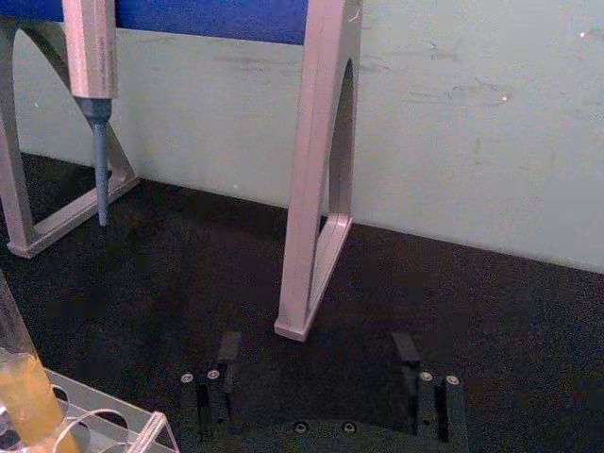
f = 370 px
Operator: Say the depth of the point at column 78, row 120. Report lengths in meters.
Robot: roughly 0.476 m
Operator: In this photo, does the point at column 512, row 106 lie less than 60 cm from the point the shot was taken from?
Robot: yep
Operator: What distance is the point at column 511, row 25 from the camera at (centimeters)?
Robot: roughly 28.5 cm
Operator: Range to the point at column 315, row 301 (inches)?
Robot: roughly 12.3 in
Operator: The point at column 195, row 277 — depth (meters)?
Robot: roughly 0.341 m
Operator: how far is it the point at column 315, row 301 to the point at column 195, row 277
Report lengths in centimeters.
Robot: roughly 11.4 cm
